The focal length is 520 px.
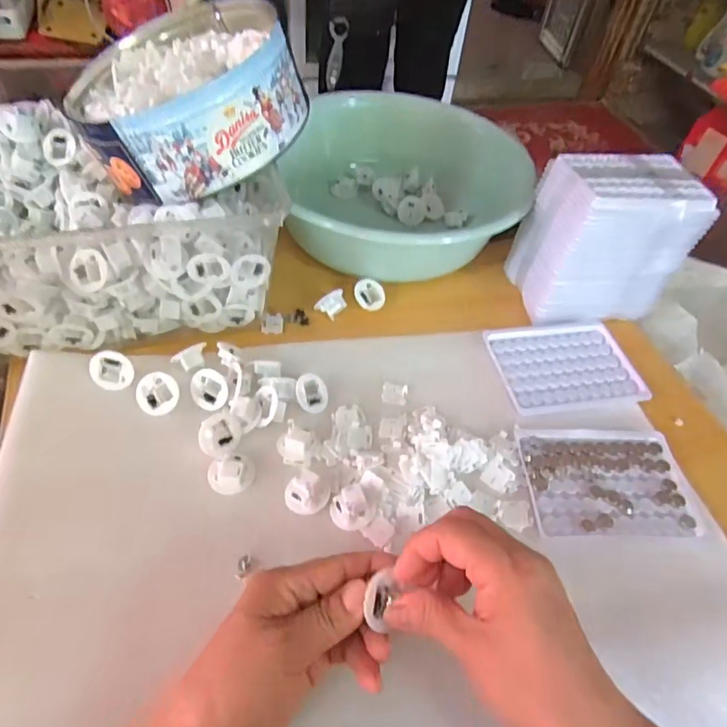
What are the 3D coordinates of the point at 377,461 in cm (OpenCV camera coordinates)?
(1.0, 7.3, 38.8)

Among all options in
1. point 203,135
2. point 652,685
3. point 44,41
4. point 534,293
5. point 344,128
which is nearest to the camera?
point 652,685

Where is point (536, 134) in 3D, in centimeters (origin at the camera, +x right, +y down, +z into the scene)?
(82.2, -108.4, 246.8)

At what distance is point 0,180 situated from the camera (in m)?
0.459

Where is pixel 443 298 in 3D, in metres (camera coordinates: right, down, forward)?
(0.086, -0.071, 0.563)

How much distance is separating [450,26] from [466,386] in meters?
1.417

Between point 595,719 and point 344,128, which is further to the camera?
point 344,128

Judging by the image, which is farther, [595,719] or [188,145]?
[188,145]

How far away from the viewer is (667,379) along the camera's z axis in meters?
0.499

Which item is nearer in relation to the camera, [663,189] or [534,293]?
[663,189]

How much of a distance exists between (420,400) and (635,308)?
0.270m

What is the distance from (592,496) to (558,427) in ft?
0.208

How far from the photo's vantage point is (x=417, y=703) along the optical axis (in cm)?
30.6

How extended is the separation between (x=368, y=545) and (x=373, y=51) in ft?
5.137

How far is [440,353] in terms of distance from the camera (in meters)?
0.484

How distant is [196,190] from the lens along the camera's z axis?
41.5 cm

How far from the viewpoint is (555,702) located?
0.224 m

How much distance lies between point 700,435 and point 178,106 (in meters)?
0.505

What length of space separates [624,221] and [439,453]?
0.255 metres

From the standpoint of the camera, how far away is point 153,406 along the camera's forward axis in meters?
0.413

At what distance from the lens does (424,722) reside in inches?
11.93

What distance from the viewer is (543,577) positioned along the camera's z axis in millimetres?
246

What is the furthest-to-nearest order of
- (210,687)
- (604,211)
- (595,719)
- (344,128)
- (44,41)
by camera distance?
1. (44,41)
2. (344,128)
3. (604,211)
4. (210,687)
5. (595,719)
